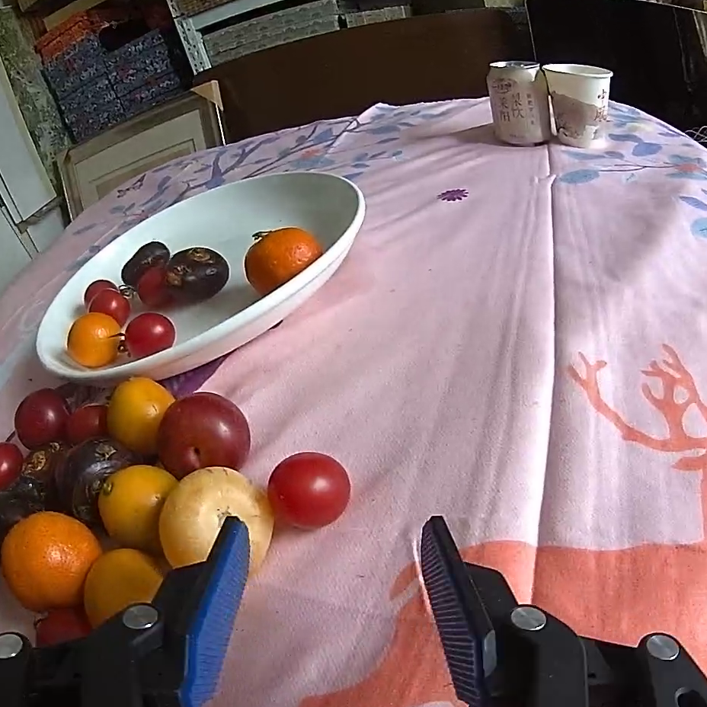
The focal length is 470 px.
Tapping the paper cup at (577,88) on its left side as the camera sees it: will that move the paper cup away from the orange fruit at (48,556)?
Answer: yes
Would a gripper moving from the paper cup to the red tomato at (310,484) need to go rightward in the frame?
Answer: no
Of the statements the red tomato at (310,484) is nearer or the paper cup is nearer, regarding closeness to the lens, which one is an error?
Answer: the paper cup is nearer
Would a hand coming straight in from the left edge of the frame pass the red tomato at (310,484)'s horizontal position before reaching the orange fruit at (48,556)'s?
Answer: no
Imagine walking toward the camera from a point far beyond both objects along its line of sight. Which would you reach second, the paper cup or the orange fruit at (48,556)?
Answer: the orange fruit
